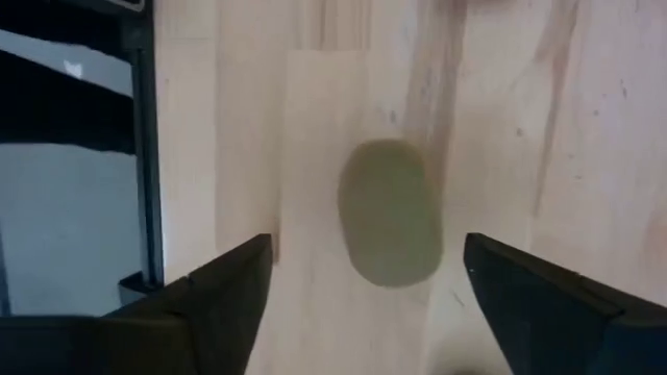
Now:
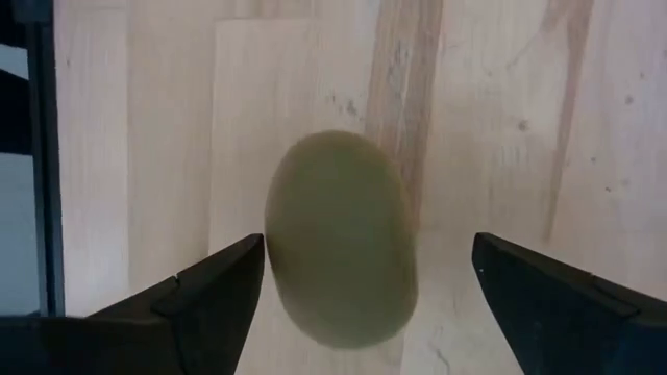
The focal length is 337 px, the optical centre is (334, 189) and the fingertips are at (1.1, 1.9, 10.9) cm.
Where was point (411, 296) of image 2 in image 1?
[441, 250]
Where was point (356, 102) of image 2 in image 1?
[397, 112]
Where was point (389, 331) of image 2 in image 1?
[421, 276]
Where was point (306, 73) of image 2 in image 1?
[358, 91]
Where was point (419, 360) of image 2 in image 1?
[442, 300]
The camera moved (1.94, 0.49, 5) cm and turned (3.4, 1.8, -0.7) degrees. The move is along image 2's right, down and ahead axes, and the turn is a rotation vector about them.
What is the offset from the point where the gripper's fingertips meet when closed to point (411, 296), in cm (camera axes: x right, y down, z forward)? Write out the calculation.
Match in image 1: (441, 250)
Lens distortion: small
Without the rotation = (441, 250) rotated by (-3.4, -1.8, 0.7) degrees = (430, 271)
Shift in y = 271 - 296 = -25 px
Pixels from centre = 271 - 189 = 82 px
Depth = (focal length * move down - pixels from centre * move ahead) / shift = (337 * 0.49 - 82 * 5) / (-25) = (165.13 - 410) / (-25) = -244.87 / (-25) = 9.8 cm
Right of the camera = (x - centre x) * depth / focal length = (411 - 334) * 9.8 / 337 = 2.2 cm
Down from the camera = (y - centre y) * depth / focal length = (296 - 189) * 9.8 / 337 = 3.1 cm
From the fingertips = (right, down, depth) - fingertips = (2.2, 3.1, 9.8) - (1.1, 1.9, 10.9) = (1.1, 1.2, -1.1) cm
Would closing now pinch that exact spot? yes
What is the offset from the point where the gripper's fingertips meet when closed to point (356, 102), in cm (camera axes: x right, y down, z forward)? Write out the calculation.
Match in image 1: (397, 112)
Lens distortion: small
Without the rotation = (397, 112) rotated by (-3.4, -1.8, 0.7) degrees = (386, 134)
Shift in y = 134 - 102 = 32 px
Pixels from centre = 134 - 189 = -55 px
Depth = (focal length * move down - pixels from centre * move ahead) / shift = (337 * 0.49 - (-55) * 5) / 32 = (165.13 - (-275)) / 32 = 440.13 / 32 = 13.8 cm
Right of the camera = (x - centre x) * depth / focal length = (356 - 334) * 13.8 / 337 = 0.9 cm
Down from the camera = (y - centre y) * depth / focal length = (102 - 189) * 13.8 / 337 = -3.6 cm
From the fingertips = (right, down, depth) - fingertips = (0.9, -3.6, 13.8) - (1.1, 1.9, 10.9) = (-0.2, -5.5, 2.9) cm
Would closing now pinch that exact spot? no
